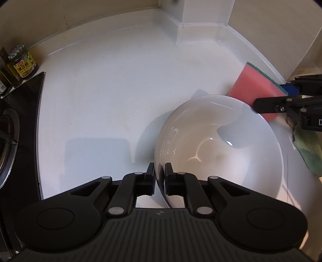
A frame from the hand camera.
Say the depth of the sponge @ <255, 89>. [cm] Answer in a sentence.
From the viewpoint of this photo, the sponge @ <255, 89> is 12.2 centimetres away.
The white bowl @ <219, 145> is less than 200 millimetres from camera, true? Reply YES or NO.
YES
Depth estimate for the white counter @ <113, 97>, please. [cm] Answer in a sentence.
Measured from the camera, the white counter @ <113, 97> is 23.8 centimetres away.
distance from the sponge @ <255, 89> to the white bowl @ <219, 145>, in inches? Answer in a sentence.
Going straight from the sponge @ <255, 89> to the white bowl @ <219, 145> covers 3.1 inches.
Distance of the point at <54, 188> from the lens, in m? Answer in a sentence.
In this image, the depth of the point at <54, 188> is roughly 0.173 metres.
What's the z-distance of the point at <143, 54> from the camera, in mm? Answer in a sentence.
The distance between the lens and the point at <143, 54> is 281 millimetres.
